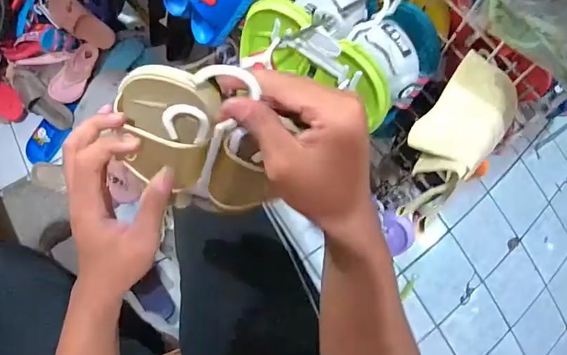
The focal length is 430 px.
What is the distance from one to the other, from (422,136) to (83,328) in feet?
1.26

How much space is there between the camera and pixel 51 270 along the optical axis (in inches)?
14.57

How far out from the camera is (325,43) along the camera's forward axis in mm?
444

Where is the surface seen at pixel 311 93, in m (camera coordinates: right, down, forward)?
(0.018, -0.051, 0.268)

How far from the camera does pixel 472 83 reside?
1.474 ft

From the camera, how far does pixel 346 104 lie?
0.27 m

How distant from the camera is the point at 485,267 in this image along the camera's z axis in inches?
47.84

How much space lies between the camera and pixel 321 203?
0.28 meters

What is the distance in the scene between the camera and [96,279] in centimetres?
32.9

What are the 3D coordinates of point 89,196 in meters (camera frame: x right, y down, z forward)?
(-0.148, 0.018, 0.311)

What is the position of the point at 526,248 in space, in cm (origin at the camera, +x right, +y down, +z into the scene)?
(81.0, 26.2, 125.7)

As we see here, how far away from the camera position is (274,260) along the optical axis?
572 mm

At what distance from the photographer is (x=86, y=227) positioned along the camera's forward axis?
31.8cm
